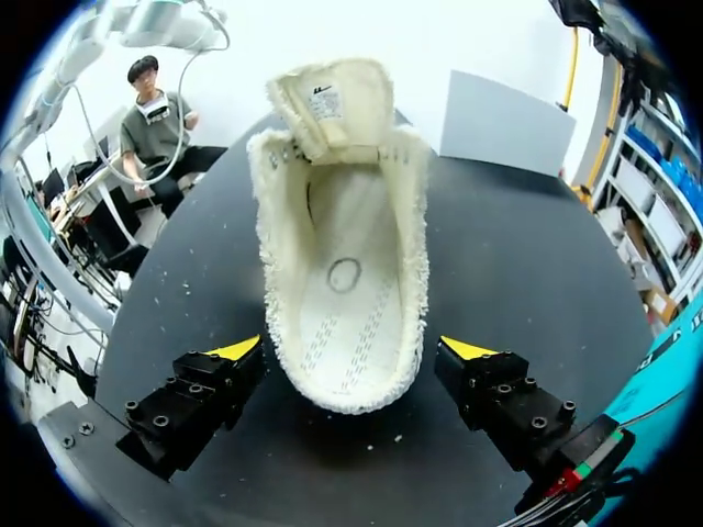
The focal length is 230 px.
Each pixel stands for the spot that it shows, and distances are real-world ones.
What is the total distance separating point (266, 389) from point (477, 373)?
114 millimetres

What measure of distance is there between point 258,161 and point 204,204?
0.20m

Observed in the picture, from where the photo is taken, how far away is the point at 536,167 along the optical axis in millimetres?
305

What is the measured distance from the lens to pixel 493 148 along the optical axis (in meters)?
0.29

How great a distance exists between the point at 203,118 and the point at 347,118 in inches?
70.57

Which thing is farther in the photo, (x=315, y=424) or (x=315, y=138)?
(x=315, y=138)

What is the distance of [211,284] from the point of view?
167 millimetres

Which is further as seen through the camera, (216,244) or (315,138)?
(216,244)

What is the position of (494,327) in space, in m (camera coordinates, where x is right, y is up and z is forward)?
(0.102, -0.048, 0.138)

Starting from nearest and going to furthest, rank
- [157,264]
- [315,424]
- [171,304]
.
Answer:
[315,424], [171,304], [157,264]

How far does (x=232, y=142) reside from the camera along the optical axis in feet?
4.62

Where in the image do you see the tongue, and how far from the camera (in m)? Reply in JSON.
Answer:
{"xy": [330, 101], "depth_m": 0.137}

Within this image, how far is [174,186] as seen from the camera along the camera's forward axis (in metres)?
0.97

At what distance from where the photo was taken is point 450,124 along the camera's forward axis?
0.27m

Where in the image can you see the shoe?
(343, 275)

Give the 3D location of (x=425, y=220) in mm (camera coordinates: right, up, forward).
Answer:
(71, 38, 213)

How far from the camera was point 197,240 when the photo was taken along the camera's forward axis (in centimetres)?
20.3

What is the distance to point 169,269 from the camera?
17.9cm

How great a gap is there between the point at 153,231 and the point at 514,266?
87.21 inches
